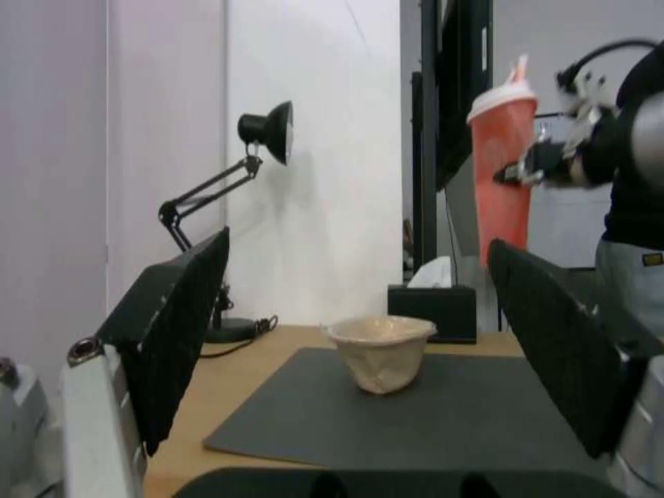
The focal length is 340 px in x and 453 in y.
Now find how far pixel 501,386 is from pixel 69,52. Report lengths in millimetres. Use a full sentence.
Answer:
The Euclidean distance from pixel 69,52 to pixel 501,386 measures 1213 mm.
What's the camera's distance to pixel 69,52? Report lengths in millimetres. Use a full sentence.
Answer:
The camera is separated from pixel 69,52 by 926 mm.
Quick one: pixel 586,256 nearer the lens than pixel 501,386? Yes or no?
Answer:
no
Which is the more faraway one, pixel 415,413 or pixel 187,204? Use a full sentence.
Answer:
Comparing how far pixel 415,413 and pixel 187,204 are from the camera, the farther is pixel 187,204.
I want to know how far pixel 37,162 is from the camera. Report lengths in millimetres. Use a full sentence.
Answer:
Pixel 37,162 sits 835 mm from the camera.
